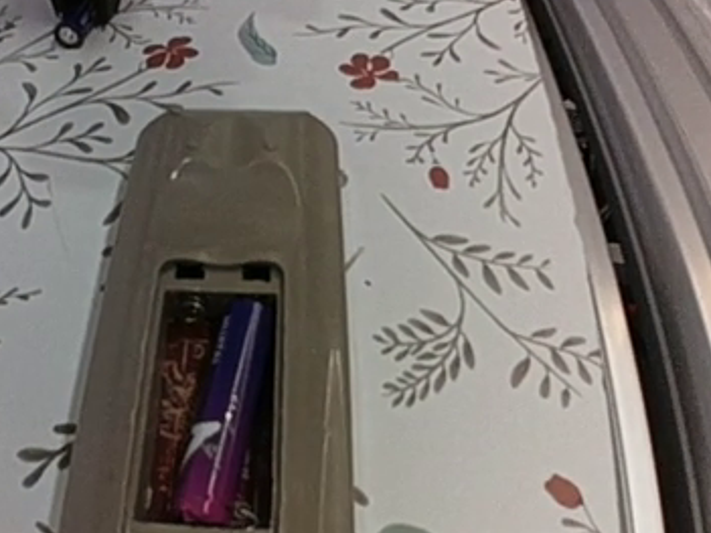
Query: Give me the range from the camera to point (130, 120). Use cm.
Result: 19 cm.
Query: Which object lies further away from the lens, point (365, 365) or point (468, 63)?
Result: Point (468, 63).
Query: From where this photo was taken, how far away is point (396, 43), in cm?
Result: 22 cm.
Query: Is point (321, 219) less than 20 cm away from where the picture was taken?
Result: Yes.
